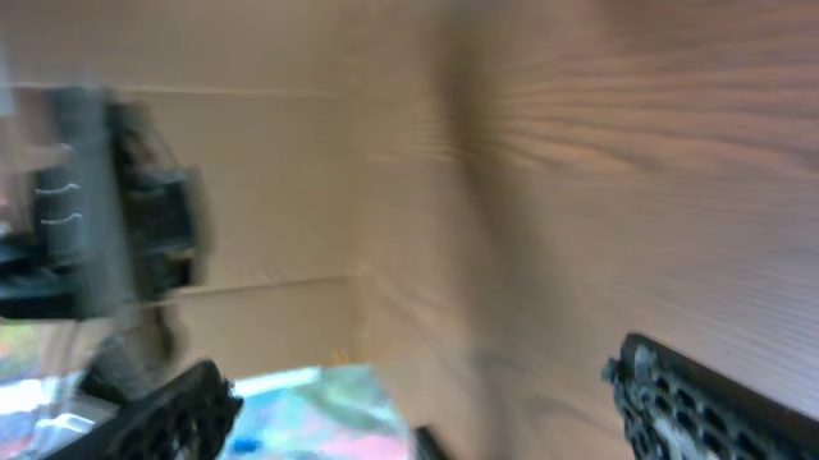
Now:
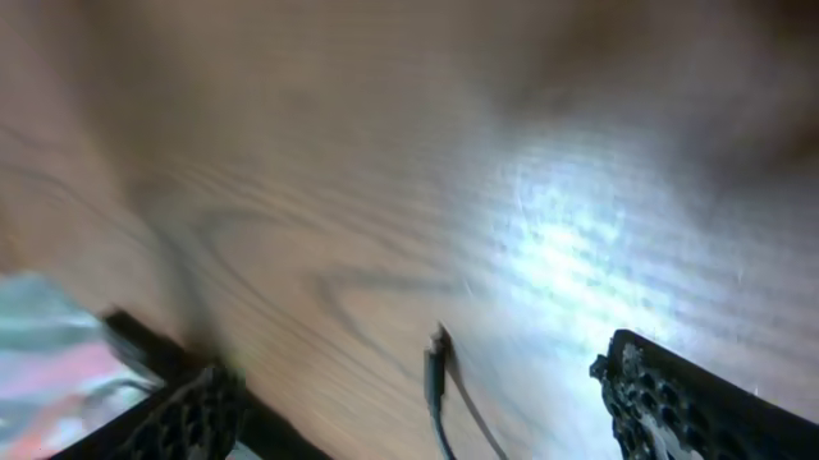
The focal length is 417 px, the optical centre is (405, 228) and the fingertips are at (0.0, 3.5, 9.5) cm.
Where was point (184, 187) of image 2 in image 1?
[525, 372]
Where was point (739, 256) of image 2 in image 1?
out of view
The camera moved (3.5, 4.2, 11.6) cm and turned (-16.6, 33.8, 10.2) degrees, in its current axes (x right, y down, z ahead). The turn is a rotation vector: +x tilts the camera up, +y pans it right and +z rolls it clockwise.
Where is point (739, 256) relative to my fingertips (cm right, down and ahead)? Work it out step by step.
Match in image 1: out of view, so can't triangulate
Depth ~ 11.5 cm
Right of the camera = (x - centre x) * depth / focal length = (739 - 405) * 11.5 / 417 = 9.2 cm
Down from the camera = (y - centre y) * depth / focal length = (256 - 228) * 11.5 / 417 = 0.8 cm
Offset = (right, down, depth) - fingertips = (9.2, 0.8, 11.5) - (0.0, 3.5, 9.5) = (9.2, -2.7, 2.0) cm
Between the fingers? no
